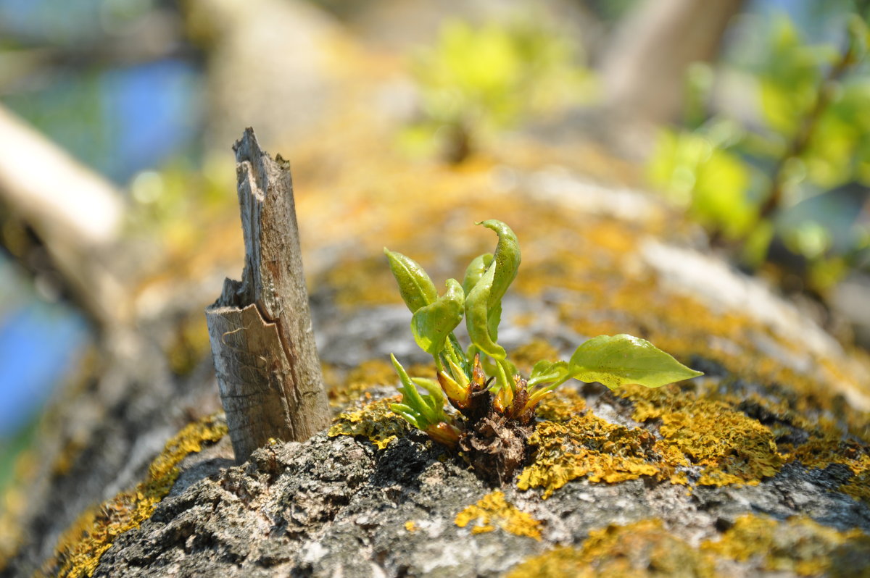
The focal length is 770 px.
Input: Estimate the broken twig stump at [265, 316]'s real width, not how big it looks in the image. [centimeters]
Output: 1.7
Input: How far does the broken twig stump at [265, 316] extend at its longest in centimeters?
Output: 5.1
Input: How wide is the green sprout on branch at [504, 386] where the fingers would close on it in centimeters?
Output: 4.7
